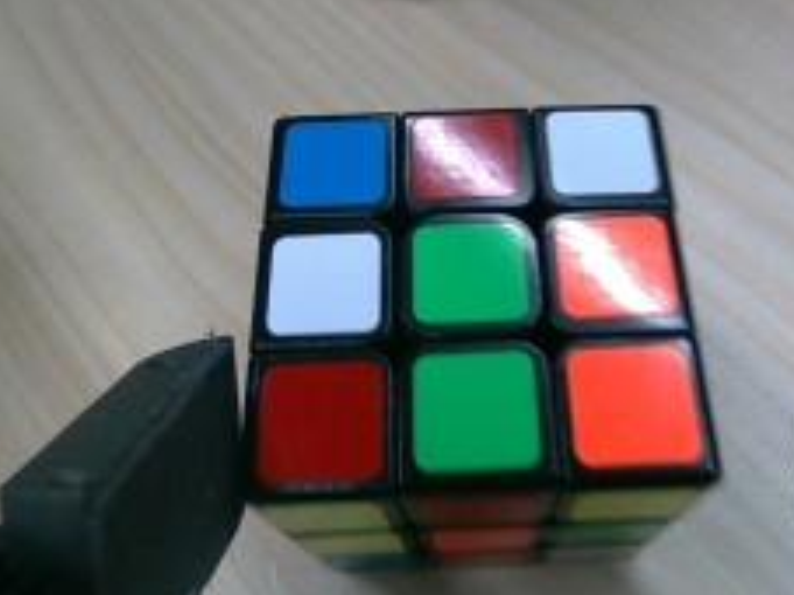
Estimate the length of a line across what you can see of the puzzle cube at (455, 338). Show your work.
Real size ≈ 5.4 cm
Endpoints: (252, 345), (689, 330)
Size in pixels = sqrt((689 - 252)^2 + (345 - 330)^2) = 437 px
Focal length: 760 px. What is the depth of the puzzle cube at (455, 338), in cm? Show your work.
Depth = focal length * real size / size in pixels = 760 * 5.4 / 437 = 9.4 cm
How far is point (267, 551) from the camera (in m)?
0.139
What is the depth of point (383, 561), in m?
0.126
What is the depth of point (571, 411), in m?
0.090
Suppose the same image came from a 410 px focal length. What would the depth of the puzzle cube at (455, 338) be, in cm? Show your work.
Depth = focal length * real size / size in pixels = 410 * 5.4 / 437 = 5.1 cm
